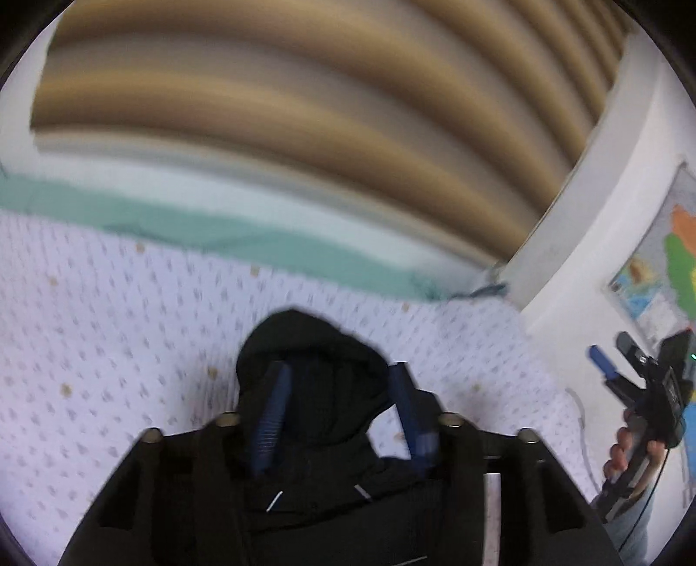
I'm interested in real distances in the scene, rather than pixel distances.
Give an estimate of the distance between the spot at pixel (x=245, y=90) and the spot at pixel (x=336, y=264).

~42.3 centimeters.

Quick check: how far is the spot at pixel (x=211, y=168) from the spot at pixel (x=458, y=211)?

~57.2 centimeters.

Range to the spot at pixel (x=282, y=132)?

~40.1 centimeters.

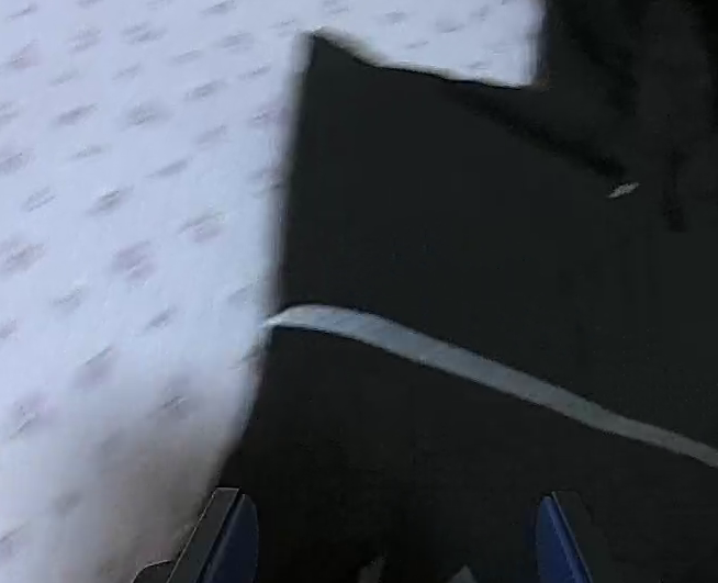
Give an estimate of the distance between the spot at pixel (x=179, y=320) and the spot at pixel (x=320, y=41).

~17.0 centimeters.

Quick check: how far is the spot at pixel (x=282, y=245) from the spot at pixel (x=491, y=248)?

~10.6 centimeters.

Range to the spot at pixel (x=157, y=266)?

~29.0 centimeters.

